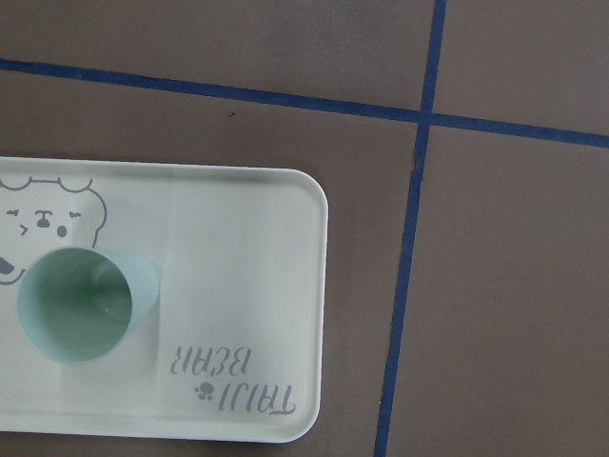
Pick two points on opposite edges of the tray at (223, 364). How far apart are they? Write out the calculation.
Physical size ≈ 22.2 cm
Opposite edges: (153, 436), (164, 165)
Size in the image = √((164 − 153)² + (436 − 165)²) = 271 px
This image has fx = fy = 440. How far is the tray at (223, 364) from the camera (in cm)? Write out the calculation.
Depth = focal length × physical size ÷ size in the image = 440 × 22.2 ÷ 271 = 36.0 cm
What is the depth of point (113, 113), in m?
0.36
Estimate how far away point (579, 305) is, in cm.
37.0
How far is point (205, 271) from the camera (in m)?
0.36
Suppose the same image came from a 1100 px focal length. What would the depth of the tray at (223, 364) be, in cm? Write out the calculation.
Depth = focal length × physical size ÷ size in the image = 1100 × 22.2 ÷ 271 = 90.1 cm
